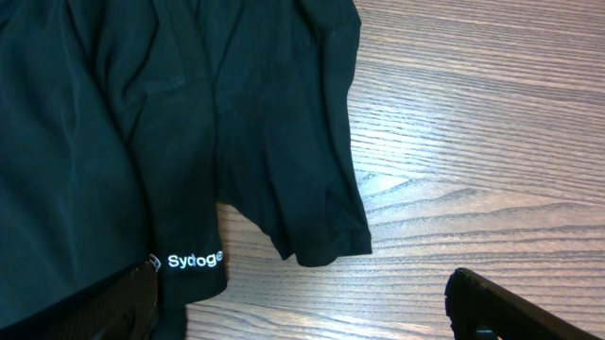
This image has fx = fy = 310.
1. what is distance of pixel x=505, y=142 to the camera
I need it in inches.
About 9.8 in.
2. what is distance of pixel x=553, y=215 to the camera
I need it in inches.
About 9.9 in.
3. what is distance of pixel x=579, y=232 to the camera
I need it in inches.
About 9.9 in.
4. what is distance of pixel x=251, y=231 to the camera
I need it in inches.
About 9.9 in.
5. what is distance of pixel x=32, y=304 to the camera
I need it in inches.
About 8.8 in.
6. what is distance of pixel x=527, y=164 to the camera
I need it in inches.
About 9.8 in.
